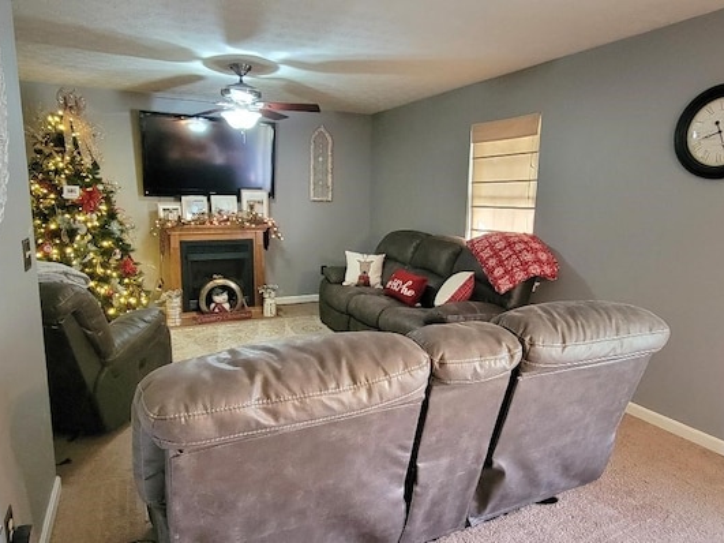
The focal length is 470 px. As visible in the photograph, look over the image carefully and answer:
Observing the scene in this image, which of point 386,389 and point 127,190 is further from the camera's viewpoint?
point 127,190

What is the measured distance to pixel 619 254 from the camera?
10.5 feet

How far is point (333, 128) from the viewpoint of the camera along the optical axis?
612cm

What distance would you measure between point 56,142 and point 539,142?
4469 mm

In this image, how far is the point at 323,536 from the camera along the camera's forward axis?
1494 millimetres

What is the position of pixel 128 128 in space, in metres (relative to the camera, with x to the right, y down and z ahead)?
(-2.51, -1.53, 5.12)

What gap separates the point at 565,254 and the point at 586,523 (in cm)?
208

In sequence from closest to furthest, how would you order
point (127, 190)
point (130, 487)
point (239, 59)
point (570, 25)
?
1. point (130, 487)
2. point (570, 25)
3. point (239, 59)
4. point (127, 190)

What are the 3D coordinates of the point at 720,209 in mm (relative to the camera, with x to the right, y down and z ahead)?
(2026, -350, 2655)

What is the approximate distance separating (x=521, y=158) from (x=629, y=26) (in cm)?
136

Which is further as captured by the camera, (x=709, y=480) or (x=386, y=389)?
(x=709, y=480)

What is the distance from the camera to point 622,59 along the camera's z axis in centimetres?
311

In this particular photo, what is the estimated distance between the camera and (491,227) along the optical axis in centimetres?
450

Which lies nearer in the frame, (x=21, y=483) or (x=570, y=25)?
(x=21, y=483)

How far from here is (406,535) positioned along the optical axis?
169 centimetres

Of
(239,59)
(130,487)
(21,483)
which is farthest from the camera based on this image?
(239,59)

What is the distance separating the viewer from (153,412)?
108 cm

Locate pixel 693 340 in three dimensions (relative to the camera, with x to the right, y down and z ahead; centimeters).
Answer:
(199, 41, 283)

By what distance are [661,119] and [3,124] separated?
11.1 ft

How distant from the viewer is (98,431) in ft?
8.92

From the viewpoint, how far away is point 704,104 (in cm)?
268

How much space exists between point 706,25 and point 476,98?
6.62 ft

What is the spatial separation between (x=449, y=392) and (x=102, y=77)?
14.7 feet
